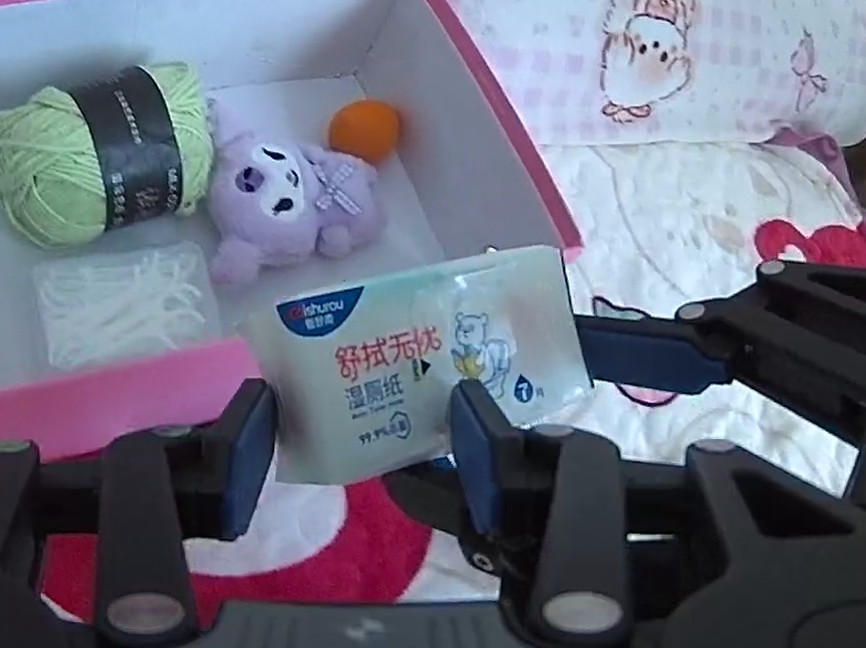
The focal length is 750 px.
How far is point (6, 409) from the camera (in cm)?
23.0
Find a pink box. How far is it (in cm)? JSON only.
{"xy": [115, 403], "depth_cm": 26.7}
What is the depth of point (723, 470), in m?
0.09
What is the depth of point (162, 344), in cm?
33.2
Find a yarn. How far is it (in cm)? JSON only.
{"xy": [100, 154], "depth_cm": 32.9}
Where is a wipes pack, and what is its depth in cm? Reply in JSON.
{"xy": [414, 373], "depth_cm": 15.6}
